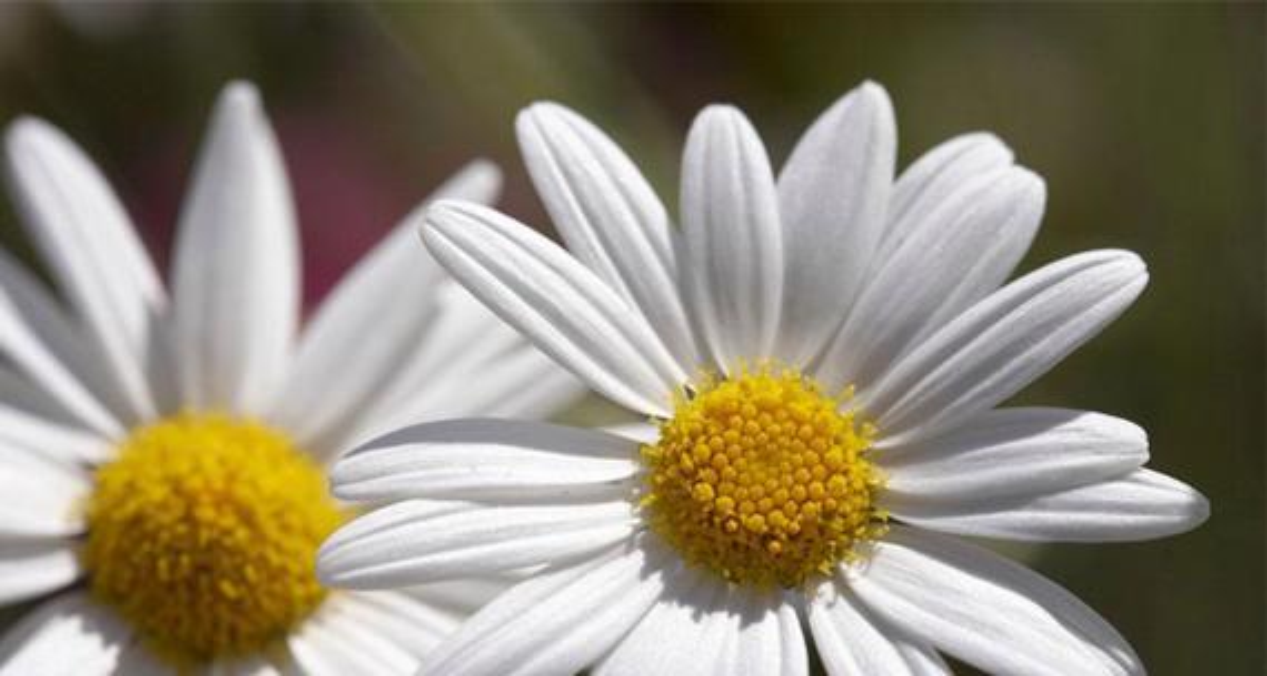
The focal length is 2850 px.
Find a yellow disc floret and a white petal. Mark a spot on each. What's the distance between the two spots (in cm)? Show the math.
Yellow disc floret: pixel (207, 534), depth ≈ 13.5 cm
White petal: pixel (236, 263), depth ≈ 14.5 cm
Gap across the image ≈ 1.3 cm
Depth gap = 14.5 − 13.5 = 1.0 cm
Distance = √(gap across the image² + depth gap²) = √(1.3² + 1.0²) = 1.6 cm
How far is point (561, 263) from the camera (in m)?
0.124
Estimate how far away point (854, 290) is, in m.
0.126
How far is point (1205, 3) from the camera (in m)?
0.178
